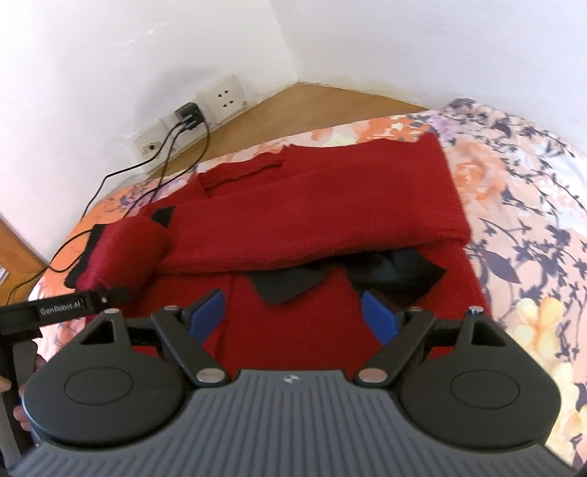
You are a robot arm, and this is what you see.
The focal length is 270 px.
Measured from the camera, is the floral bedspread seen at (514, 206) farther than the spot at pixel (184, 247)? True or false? false
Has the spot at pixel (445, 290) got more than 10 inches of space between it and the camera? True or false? false
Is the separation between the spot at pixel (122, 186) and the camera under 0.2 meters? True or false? false
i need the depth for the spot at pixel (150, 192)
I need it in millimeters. 435 millimeters or so.
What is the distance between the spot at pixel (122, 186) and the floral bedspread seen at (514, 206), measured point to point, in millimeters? I'd say 654 millimeters.
